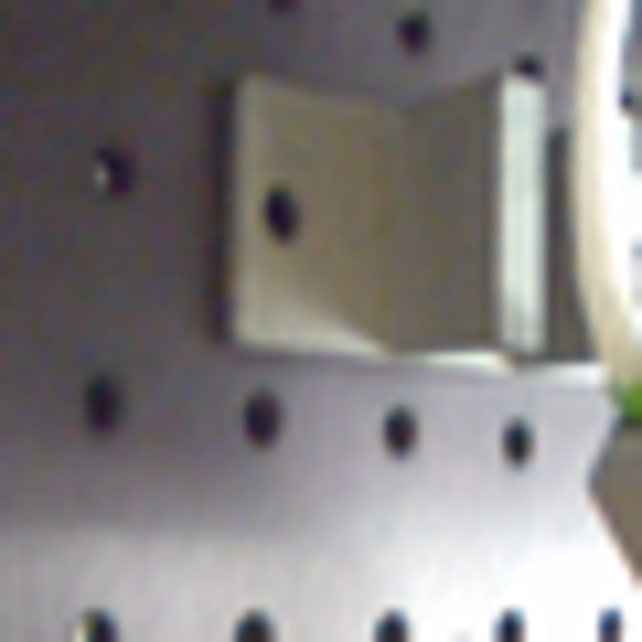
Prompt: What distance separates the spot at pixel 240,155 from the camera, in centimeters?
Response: About 16.2 centimeters from the camera.

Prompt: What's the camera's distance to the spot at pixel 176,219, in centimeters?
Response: 16.0 centimeters or so.

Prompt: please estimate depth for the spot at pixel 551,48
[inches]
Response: Close to 7.8 inches.

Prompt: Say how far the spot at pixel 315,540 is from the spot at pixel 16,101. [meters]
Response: The distance is about 0.066 meters.

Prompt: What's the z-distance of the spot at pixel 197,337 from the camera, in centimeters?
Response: Its depth is about 16.1 centimeters.

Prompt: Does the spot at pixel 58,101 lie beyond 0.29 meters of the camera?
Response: Nope

